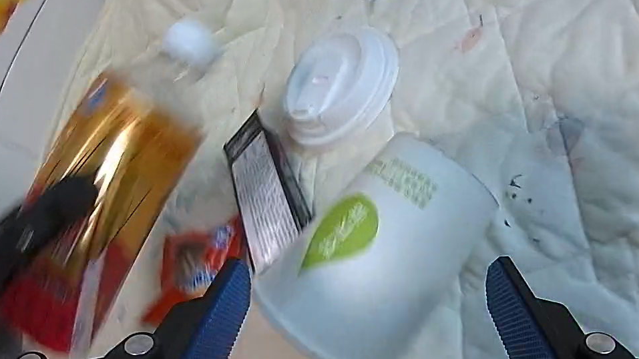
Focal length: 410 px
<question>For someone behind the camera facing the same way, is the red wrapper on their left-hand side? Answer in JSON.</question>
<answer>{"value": "yes"}</answer>
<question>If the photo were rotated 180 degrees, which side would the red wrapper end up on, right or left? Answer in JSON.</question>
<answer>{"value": "right"}</answer>
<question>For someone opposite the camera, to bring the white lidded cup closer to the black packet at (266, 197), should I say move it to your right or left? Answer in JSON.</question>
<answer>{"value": "right"}</answer>
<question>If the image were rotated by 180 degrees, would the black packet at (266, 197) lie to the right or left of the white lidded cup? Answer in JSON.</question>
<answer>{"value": "right"}</answer>
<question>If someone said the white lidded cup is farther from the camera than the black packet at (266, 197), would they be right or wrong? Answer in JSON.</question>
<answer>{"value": "wrong"}</answer>
